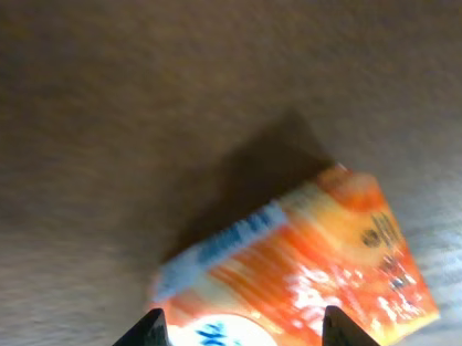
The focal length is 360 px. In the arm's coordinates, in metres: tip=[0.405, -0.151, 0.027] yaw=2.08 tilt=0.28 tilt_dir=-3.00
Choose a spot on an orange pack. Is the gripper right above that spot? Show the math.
Orange pack: at (314, 254)
Going straight down, the gripper lands at: (241, 312)
Error right in the image: about 0.020 m
Error up in the image: about 0.016 m
Image right, in the arm's axes = (cos(yaw), sin(yaw)) = (cos(2.08), sin(2.08)) = (-0.487, 0.873)
Image up, in the arm's axes = (-sin(yaw), cos(yaw)) = (-0.873, -0.487)
Move = error right * image right + error up * image up = 0.020 * (-0.487, 0.873) + 0.016 * (-0.873, -0.487) = (-0.024, 0.010) m
New position = tip + move = (0.405, -0.151) + (-0.024, 0.010) = (0.381, -0.141) m
Distance to move = sqrt((-0.024)^2 + 0.010^2) = 0.026 m
Lined up (within 0.02 m)? 0.026 >= 0.02, so no
